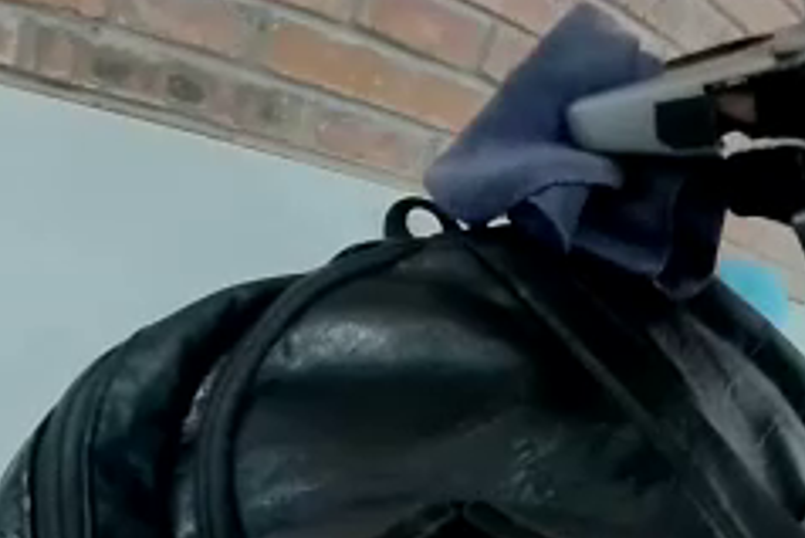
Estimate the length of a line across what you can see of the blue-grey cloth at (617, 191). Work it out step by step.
True span ≈ 13.1 cm
Opposite edges: (498, 89), (711, 272)
Span in the image = sqrt((711 - 498)^2 + (272 - 89)^2) = 281 px
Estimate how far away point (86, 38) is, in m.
0.338
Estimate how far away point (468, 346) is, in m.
0.163
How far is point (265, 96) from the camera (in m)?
0.412
